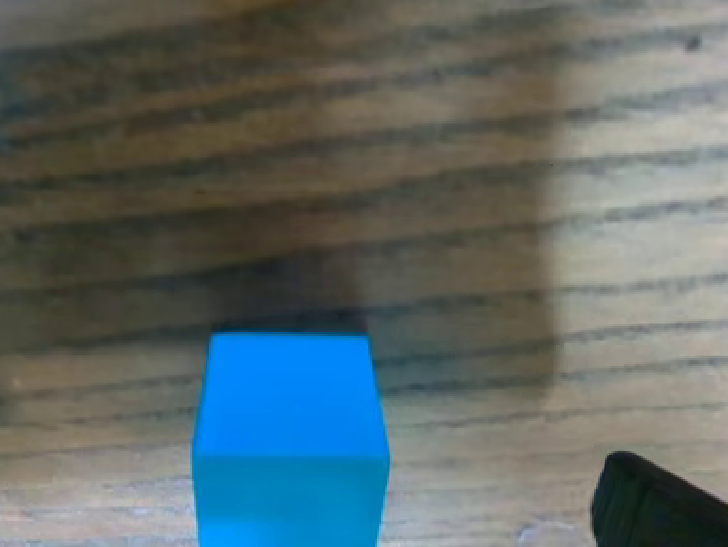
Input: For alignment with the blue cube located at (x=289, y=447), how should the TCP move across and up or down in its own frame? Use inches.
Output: Needs 0.0 inches left and 0.7 inches up to point at the blue cube located at (x=289, y=447).
